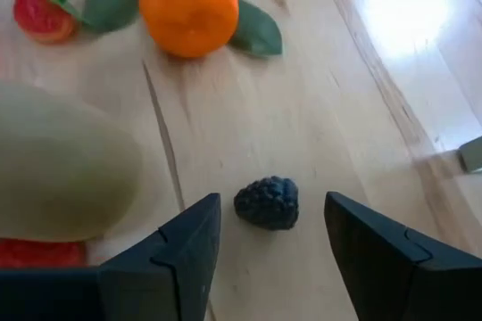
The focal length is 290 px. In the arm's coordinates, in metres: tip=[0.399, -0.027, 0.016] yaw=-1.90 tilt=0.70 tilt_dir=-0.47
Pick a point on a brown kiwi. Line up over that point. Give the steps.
Brown kiwi: at (45, 160)
Going straight down, the gripper lands at: (274, 212)
Gap right in the picture ≈ -0.074 m
Gap up in the picture ≈ 0.010 m
Picture right, in the arm's axes = (cos(yaw), sin(yaw)) = (cos(-1.90), sin(-1.90)) = (-0.323, -0.946)
Picture up, in the arm's axes = (-sin(yaw), cos(yaw)) = (0.946, -0.323)
Move = gap right × picture right + gap up × picture up = -0.074 × (-0.323, -0.946) + 0.010 × (0.946, -0.323) = (0.033, 0.067) m
New position = tip + move = (0.399, -0.027) + (0.033, 0.067) = (0.432, 0.040) m
Length of the move = √(0.033² + 0.067²) = 0.075 m
Lined up before moving (within 0.02 m)? 0.075 ≥ 0.02, so no
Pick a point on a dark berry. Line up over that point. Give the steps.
Dark berry: at (267, 202)
Going straight down, the gripper lands at: (274, 212)
Gap right in the picture ≈ -0.003 m
Gap up in the picture ≈ 0.004 m
Picture right, in the arm's axes = (cos(yaw), sin(yaw)) = (cos(-1.90), sin(-1.90)) = (-0.323, -0.946)
Picture up, in the arm's axes = (-sin(yaw), cos(yaw)) = (0.946, -0.323)
Move = gap right × picture right + gap up × picture up = -0.003 × (-0.323, -0.946) + 0.004 × (0.946, -0.323) = (0.005, 0.002) m
New position = tip + move = (0.399, -0.027) + (0.005, 0.002) = (0.404, -0.025) m
Length of the move = √(0.005² + 0.002²) = 0.005 m
Lined up before moving (within 0.02 m)? 0.005 < 0.02, so yes
